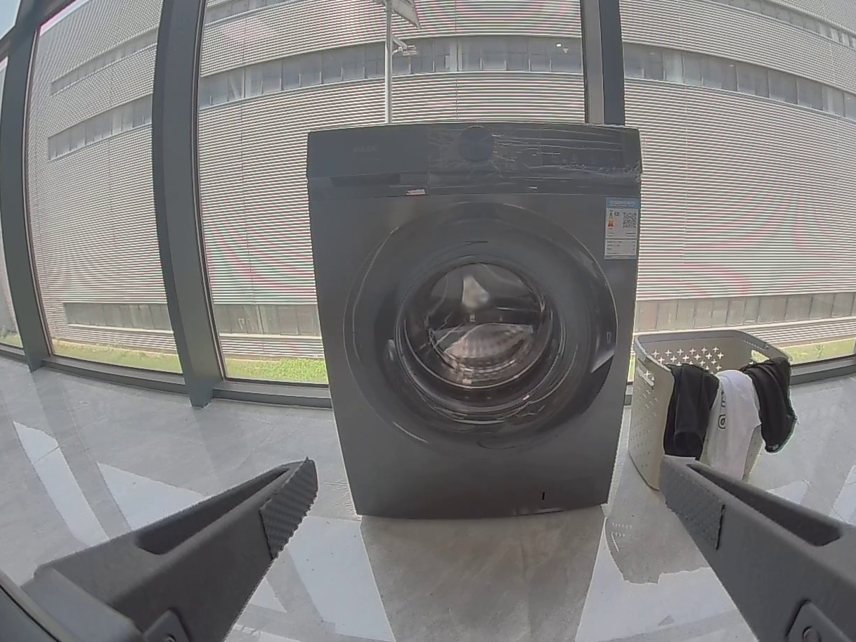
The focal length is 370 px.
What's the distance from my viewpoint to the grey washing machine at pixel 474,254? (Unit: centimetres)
63.3

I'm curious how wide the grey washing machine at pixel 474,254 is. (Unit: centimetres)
58.5

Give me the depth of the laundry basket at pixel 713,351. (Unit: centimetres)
96.1

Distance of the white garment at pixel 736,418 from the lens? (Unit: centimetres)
67.7

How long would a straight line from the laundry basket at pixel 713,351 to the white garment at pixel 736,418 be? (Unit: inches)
12.8

